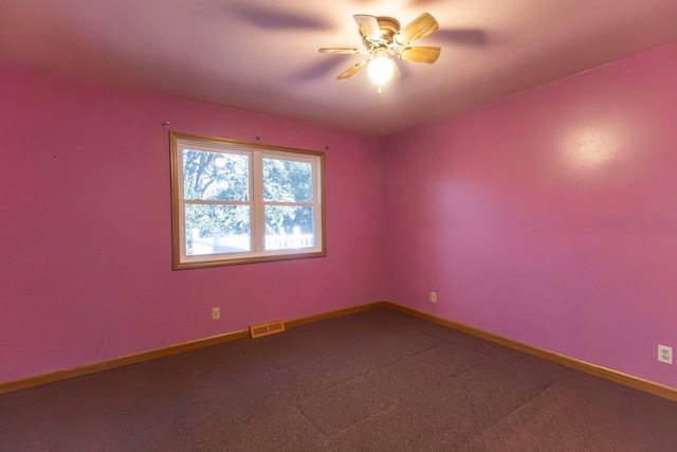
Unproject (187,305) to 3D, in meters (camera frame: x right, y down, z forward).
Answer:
(-1.50, 0.79, 2.96)

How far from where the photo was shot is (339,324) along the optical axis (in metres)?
3.66

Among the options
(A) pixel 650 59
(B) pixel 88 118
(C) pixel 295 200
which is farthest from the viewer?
(C) pixel 295 200

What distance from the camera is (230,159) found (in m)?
3.26

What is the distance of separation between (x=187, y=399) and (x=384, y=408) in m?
1.40

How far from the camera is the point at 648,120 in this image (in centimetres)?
214

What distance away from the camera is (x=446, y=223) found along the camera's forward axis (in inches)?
140

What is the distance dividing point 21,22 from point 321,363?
310 cm

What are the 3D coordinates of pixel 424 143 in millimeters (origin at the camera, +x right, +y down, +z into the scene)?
(1089, -1042, 3760)

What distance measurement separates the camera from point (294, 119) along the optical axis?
11.6 feet

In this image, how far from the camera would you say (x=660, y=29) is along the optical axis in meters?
1.87

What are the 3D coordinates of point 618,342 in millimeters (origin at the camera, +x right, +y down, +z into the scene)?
(2180, 906, 2318)

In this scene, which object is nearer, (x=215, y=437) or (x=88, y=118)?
(x=215, y=437)

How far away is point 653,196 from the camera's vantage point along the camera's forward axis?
2.14 meters

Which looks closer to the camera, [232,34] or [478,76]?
[232,34]

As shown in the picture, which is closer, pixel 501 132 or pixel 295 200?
pixel 501 132

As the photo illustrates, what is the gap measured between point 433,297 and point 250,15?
3367mm

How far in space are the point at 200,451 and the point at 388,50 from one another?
8.63 ft

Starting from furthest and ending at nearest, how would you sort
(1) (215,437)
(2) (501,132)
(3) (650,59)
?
(2) (501,132)
(3) (650,59)
(1) (215,437)

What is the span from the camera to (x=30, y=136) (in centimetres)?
231

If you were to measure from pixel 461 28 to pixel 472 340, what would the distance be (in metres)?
2.82

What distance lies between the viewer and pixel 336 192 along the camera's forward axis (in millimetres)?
3961

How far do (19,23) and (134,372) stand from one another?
8.37 ft
